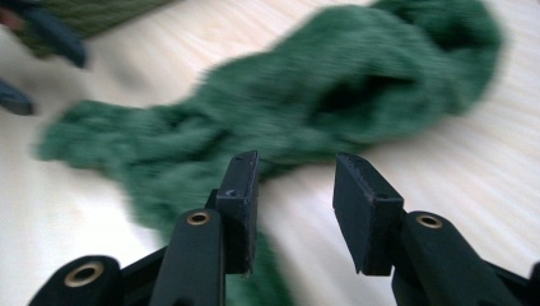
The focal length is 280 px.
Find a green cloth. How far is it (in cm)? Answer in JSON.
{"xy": [383, 66], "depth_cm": 14.4}
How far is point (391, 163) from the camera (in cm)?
18.3
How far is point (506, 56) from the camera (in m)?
0.225
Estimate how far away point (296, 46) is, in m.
0.166
